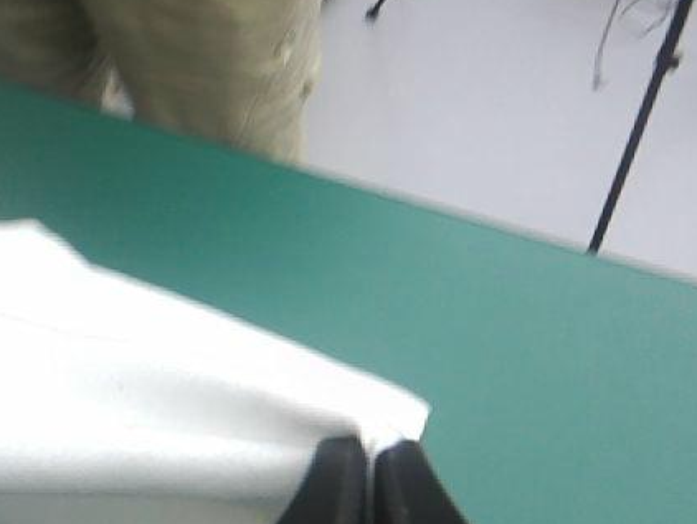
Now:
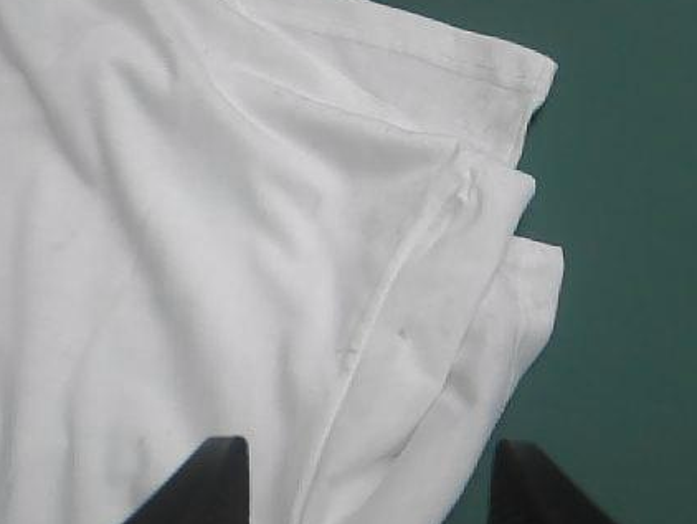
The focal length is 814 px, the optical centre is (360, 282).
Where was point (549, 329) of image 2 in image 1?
out of view
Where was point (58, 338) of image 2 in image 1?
out of view
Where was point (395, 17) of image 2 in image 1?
out of view
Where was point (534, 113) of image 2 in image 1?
out of view
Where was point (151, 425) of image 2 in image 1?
out of view
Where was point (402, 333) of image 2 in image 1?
out of view
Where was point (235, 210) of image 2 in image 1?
out of view
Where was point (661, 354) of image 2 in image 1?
out of view
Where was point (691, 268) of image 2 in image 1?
out of view
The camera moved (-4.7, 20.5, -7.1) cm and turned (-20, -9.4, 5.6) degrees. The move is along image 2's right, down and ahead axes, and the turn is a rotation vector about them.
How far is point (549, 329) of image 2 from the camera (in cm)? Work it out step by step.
Match in image 1: out of view, so can't triangulate
Estimated depth: about 34.7 cm
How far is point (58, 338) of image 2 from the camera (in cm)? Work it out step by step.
Match in image 1: out of view, so can't triangulate
Estimated depth: about 34.8 cm
